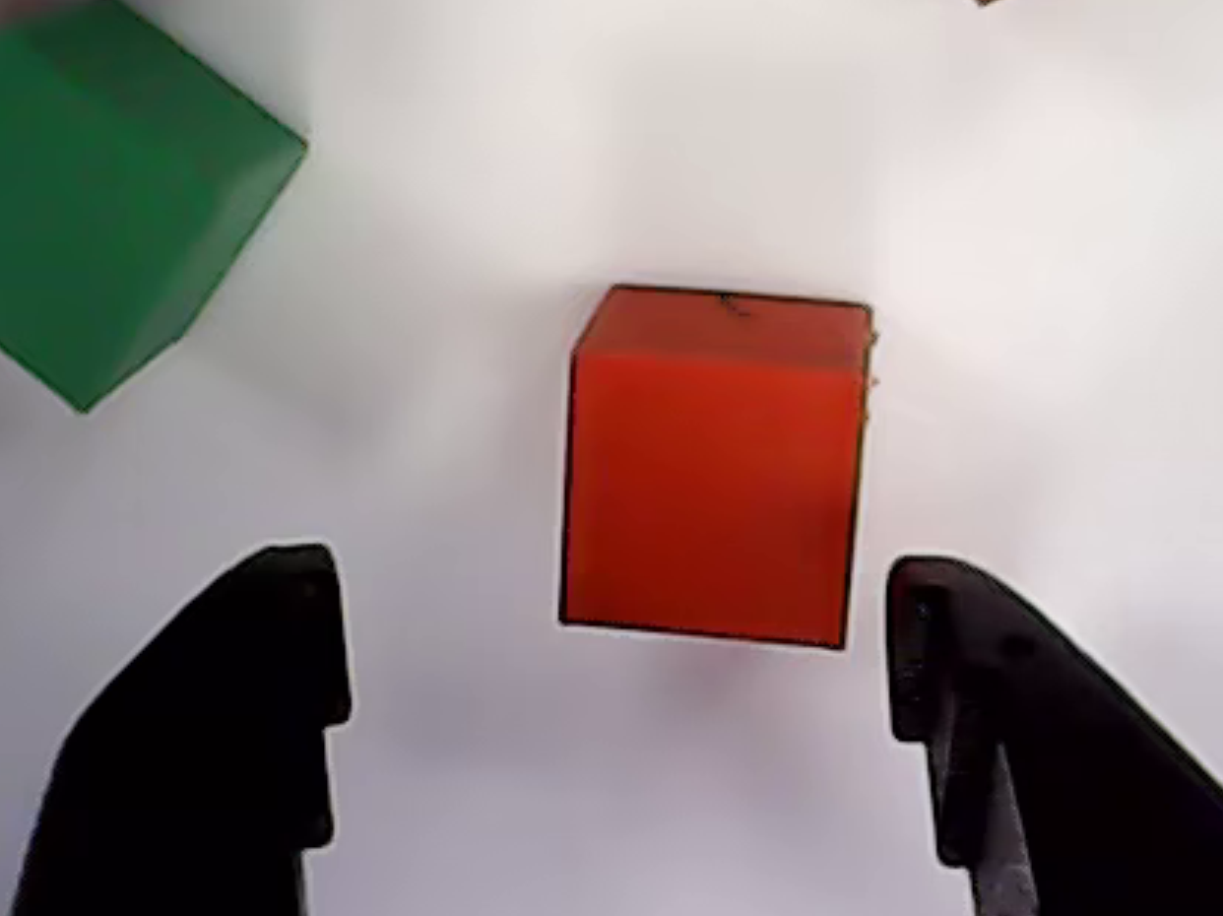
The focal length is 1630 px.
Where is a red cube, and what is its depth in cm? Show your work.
Location: (716, 415)
Endpoints: (697, 634), (728, 296)
Span in the image = √((728 − 697)² + (634 − 296)²) = 339 px
Physical span ≈ 2.6 cm
Distance from the camera = focal length × physical span ÷ span in the image = 1630 × 2.6 ÷ 339 = 12.5 cm
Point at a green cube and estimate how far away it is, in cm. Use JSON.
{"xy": [98, 172], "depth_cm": 11.0}
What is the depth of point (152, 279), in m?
0.112
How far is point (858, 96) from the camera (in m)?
0.126
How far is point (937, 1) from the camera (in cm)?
12.4
